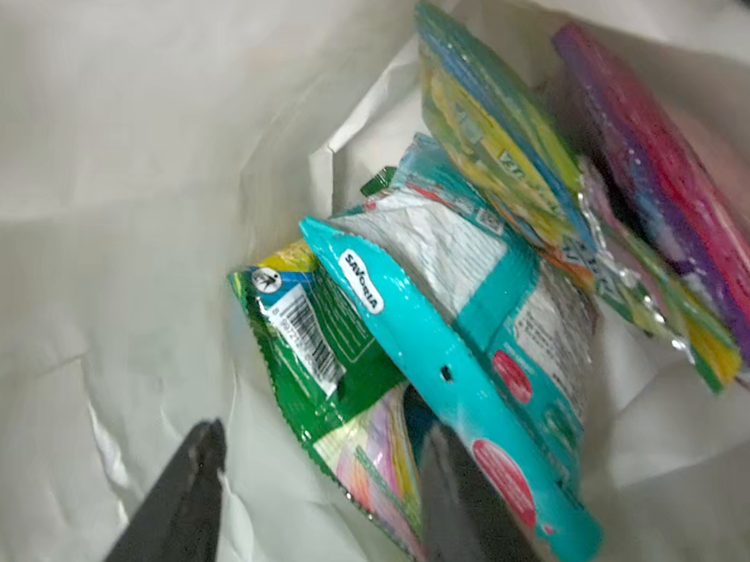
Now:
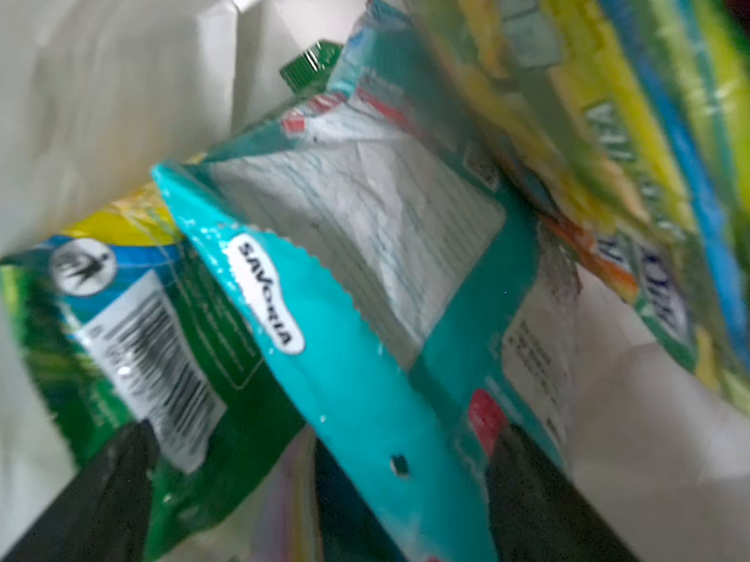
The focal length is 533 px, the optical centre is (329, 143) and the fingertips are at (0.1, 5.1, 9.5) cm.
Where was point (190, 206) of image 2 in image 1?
[318, 239]
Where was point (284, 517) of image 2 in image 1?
[387, 427]
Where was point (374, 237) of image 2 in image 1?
[420, 256]
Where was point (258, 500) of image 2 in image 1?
[370, 415]
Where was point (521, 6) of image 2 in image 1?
[462, 116]
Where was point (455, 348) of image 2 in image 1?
[479, 319]
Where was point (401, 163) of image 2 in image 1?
[433, 217]
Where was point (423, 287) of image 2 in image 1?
[454, 285]
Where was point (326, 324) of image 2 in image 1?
[395, 291]
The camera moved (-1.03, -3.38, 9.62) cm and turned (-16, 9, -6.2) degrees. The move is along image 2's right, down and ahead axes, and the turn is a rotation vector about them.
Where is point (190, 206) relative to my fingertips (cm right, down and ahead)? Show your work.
Same point in image 1: (318, 239)
Lens distortion: small
With the camera's turn undone = (318, 239) rotated by (16, -9, 6.2) degrees = (231, 83)
Parallax in y = 83 - 206 = -123 px
Pixels from centre = 83 - 143 = -60 px
Depth = (focal length × move down - pixels from centre × move ahead) / parallax = (533 × (-3.38) - (-60) × 9.62) / (-123) = (-1801.54 - (-577.2)) / (-123) = -1224.34 / (-123) = 10.0 cm
Right of the camera = (x - centre x) × depth / focal length = (190 - 329) × 10.0 / 533 = -2.6 cm
Down from the camera = (y - centre y) × depth / focal length = (206 - 143) × 10.0 / 533 = 1.2 cm
From the fingertips = (right, down, depth) - fingertips = (-2.6, 1.2, 10.0) - (0.1, 5.1, 9.5) = (-2.7, -3.9, 0.5) cm
Between the fingers? no
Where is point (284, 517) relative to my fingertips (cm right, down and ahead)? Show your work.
Same point in image 1: (387, 427)
Lens distortion: small
With the camera's turn undone = (387, 427) rotated by (16, -9, 6.2) degrees = (281, 256)
Parallax in y = 256 - 517 = -261 px
Pixels from centre = 256 - 143 = 113 px
Depth = (focal length × move down - pixels from centre × move ahead) / parallax = (533 × (-3.38) - 113 × 9.62) / (-261) = (-1801.54 - 1087.06) / (-261) = -2888.6 / (-261) = 11.1 cm
Right of the camera ≈ -0.9 cm
Down from the camera ≈ 7.3 cm
From the fingertips = (right, down, depth) - fingertips = (-0.9, 7.3, 11.1) - (0.1, 5.1, 9.5) = (-1.0, 2.2, 1.6) cm
Between the fingers? no
